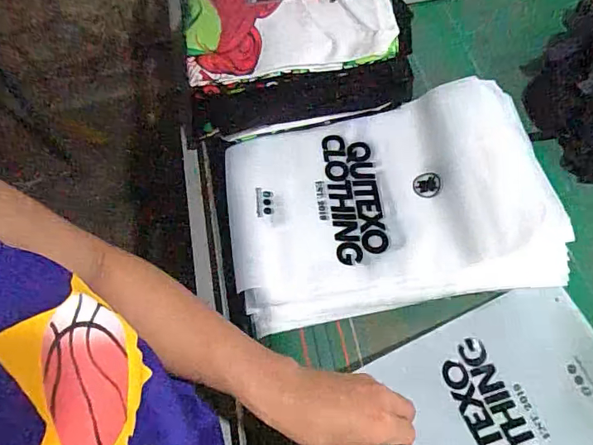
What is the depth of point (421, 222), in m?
0.58
